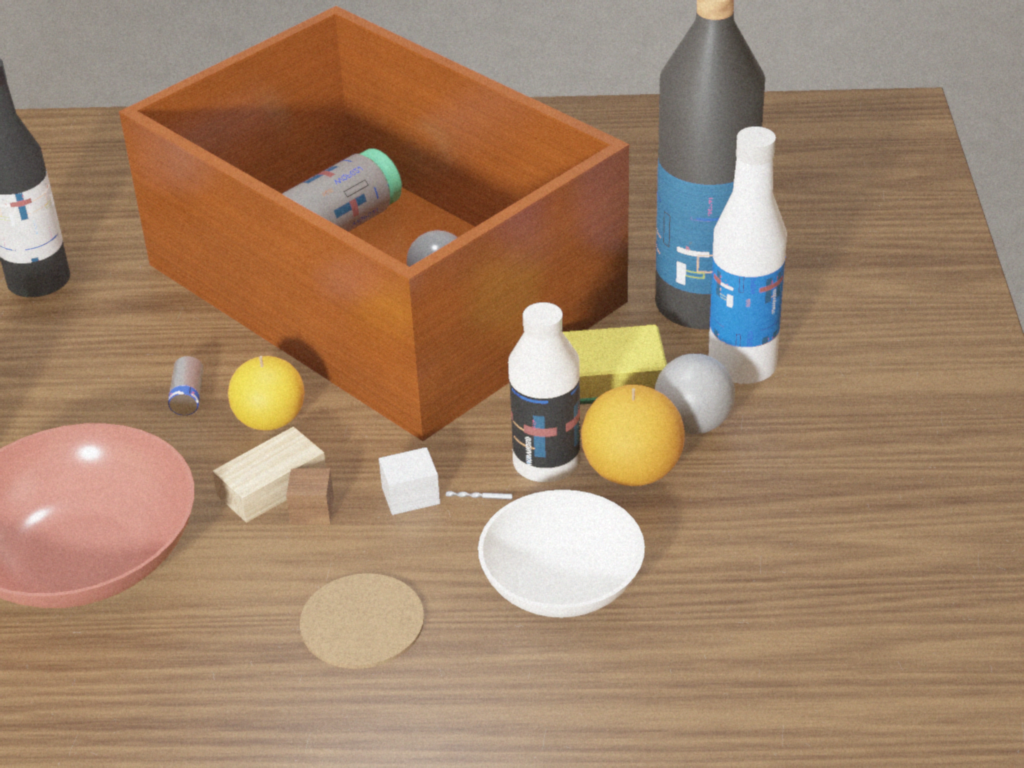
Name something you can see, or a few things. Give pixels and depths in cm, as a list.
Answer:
- ball (698,391): 148.4 cm

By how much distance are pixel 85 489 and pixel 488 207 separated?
0.484m

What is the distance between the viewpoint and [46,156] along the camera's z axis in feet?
6.229

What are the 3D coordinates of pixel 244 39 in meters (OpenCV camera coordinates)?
(-0.543, -0.699, 3.696)

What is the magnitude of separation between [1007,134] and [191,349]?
2.109 metres

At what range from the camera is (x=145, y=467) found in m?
1.476

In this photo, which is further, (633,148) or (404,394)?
(633,148)

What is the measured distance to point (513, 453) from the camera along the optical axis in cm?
149.9

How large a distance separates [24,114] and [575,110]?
594 mm

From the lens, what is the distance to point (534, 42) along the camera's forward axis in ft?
11.963

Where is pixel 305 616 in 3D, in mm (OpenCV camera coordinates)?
(-156, 176, 1378)

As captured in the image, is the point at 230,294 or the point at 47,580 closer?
the point at 47,580

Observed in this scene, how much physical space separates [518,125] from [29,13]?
8.061ft

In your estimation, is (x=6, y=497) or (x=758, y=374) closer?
(x=6, y=497)

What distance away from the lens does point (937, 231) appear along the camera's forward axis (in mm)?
1741

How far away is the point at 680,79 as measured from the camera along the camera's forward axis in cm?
149.7

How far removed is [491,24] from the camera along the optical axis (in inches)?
146.03

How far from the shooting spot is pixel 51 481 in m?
1.481
